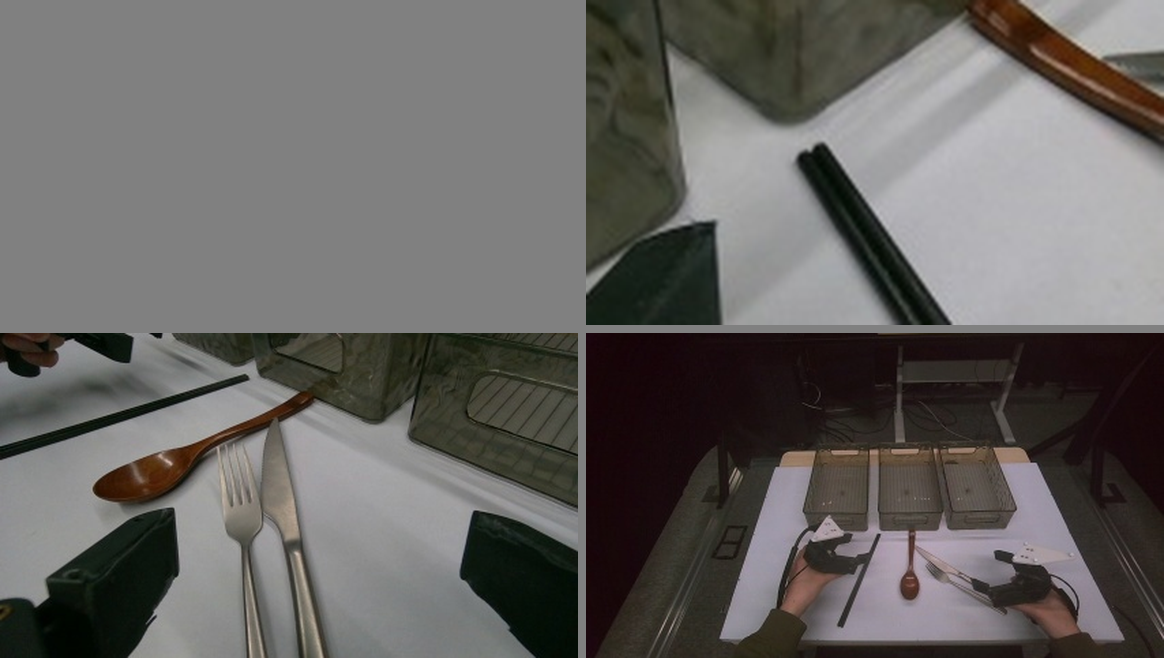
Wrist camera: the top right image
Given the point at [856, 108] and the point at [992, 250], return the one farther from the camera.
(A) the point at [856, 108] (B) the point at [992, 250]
A

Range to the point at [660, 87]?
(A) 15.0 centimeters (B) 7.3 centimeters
A

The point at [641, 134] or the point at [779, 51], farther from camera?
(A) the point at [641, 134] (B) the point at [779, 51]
B

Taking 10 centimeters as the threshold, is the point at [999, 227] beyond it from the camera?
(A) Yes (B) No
A

